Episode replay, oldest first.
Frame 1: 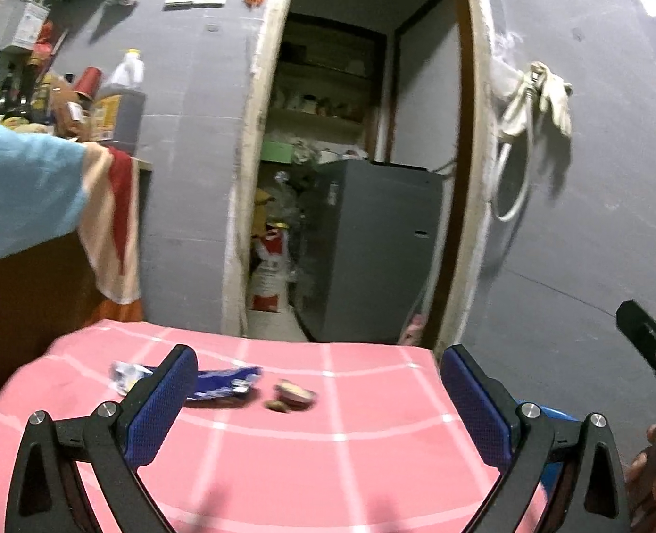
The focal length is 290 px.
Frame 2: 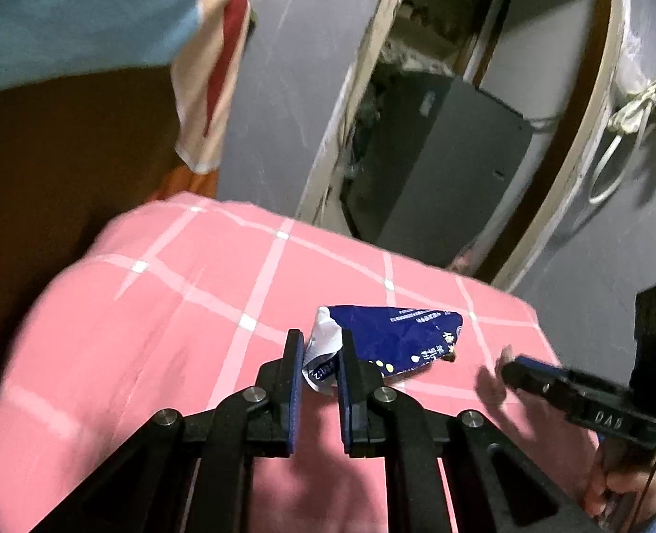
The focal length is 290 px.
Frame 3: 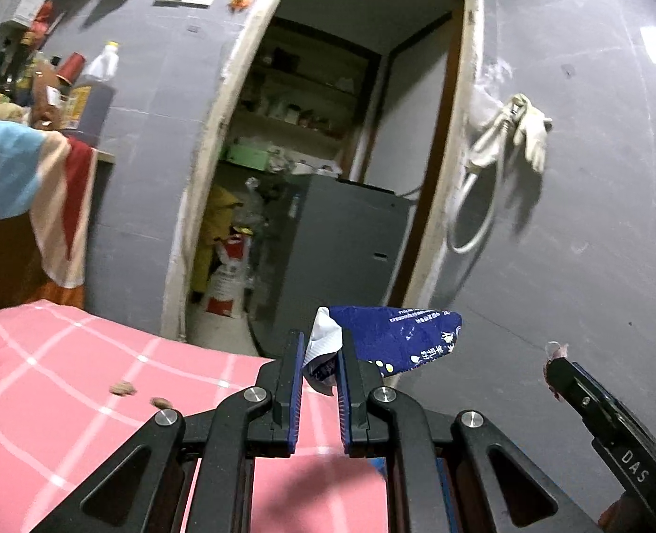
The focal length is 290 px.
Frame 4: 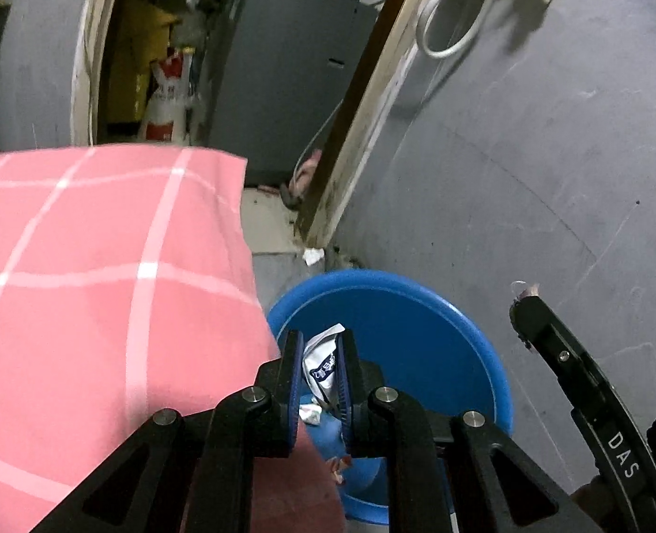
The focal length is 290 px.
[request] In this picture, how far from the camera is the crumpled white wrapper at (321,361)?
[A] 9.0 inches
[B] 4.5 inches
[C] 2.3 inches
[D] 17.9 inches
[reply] B
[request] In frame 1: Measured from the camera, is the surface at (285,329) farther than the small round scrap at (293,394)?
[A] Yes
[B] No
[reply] A
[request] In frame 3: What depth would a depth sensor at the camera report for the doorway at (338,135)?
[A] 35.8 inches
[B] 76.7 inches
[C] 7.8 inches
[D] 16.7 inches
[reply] B
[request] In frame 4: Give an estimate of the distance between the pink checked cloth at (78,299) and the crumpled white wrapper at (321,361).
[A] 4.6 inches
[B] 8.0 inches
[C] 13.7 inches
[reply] A
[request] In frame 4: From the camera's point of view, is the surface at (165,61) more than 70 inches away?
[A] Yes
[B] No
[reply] B
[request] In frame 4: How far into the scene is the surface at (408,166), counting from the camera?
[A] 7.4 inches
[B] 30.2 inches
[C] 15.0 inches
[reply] B
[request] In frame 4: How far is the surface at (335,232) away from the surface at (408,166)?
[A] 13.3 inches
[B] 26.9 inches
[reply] A
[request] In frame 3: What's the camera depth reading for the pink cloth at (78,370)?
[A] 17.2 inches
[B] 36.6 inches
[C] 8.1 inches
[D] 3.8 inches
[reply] C
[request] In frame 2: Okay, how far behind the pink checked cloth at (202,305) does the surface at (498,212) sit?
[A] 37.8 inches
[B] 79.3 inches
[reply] A
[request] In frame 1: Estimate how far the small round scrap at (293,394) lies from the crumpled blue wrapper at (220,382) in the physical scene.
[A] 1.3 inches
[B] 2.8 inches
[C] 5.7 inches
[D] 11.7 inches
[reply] B
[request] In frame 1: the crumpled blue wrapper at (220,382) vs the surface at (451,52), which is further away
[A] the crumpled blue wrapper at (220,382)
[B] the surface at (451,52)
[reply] B
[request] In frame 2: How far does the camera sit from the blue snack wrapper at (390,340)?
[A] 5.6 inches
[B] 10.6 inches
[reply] A
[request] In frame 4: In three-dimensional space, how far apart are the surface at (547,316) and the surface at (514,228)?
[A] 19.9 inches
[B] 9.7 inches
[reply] A
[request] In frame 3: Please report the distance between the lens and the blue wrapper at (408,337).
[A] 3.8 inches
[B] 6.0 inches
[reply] B
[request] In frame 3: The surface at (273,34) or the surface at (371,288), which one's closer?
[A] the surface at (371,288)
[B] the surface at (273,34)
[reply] A
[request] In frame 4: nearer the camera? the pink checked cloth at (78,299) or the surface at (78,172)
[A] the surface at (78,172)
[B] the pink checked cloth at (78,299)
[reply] B
